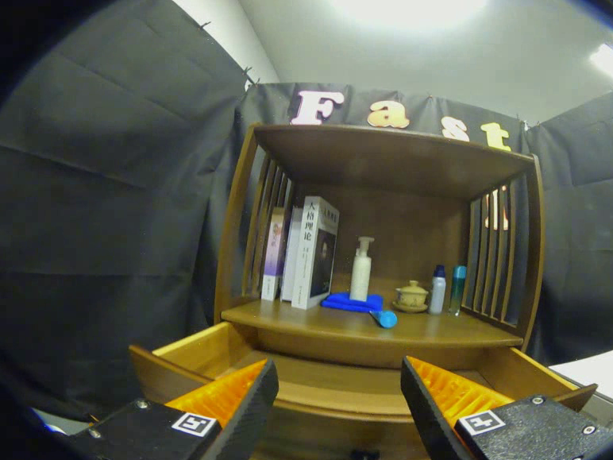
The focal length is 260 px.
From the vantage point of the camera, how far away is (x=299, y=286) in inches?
20.46

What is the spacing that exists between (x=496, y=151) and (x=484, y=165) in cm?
6.4

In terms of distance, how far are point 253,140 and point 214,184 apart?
28.75 inches

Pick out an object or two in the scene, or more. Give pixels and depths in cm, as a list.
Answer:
- teal bottle (457, 287): 55.0 cm
- countertop (369, 332): 37.7 cm
- white pump bottle (360, 269): 59.0 cm
- blue cloth (349, 302): 54.6 cm
- small lidded ceramic pot (411, 295): 53.9 cm

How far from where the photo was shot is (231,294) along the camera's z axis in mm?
430

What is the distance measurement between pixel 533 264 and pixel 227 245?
519 millimetres

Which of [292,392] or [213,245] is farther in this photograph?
[213,245]

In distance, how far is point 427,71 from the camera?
1.882 metres

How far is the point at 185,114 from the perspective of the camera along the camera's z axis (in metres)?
0.951

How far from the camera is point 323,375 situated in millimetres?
398

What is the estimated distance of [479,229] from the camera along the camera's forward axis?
0.574m

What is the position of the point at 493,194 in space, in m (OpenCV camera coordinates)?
(0.458, -0.115, 0.521)

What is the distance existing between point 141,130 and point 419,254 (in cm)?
107.4

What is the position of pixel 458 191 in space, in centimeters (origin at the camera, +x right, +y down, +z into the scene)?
(39.8, -12.6, 60.2)

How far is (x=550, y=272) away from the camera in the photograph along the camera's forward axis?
0.773 meters

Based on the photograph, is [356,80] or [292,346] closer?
[292,346]

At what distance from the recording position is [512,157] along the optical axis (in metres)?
0.348

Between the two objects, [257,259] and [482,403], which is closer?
[482,403]
